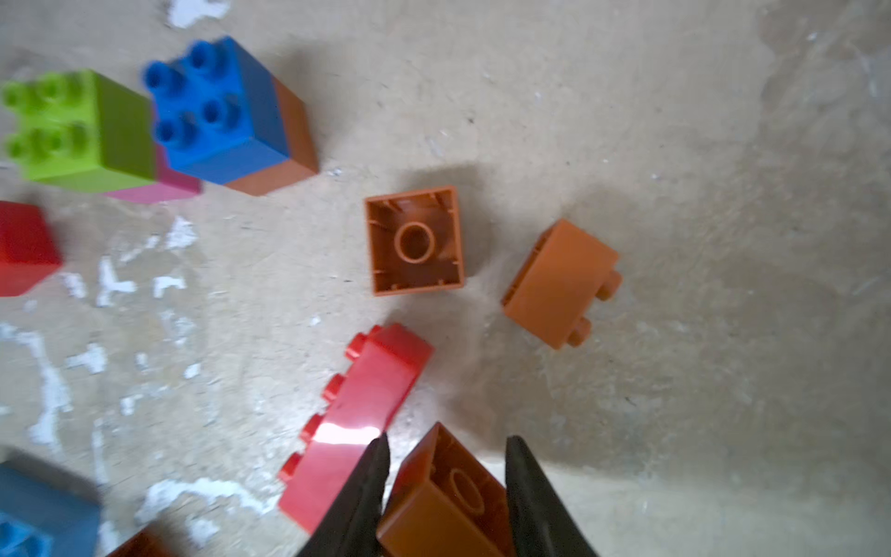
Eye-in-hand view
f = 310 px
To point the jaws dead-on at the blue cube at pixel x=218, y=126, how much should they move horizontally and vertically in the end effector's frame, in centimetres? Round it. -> 7 cm left; 8 cm up
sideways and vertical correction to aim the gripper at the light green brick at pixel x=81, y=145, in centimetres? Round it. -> 12 cm left; 8 cm up
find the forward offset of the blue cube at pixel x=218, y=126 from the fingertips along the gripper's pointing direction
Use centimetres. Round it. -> roughly 4 cm
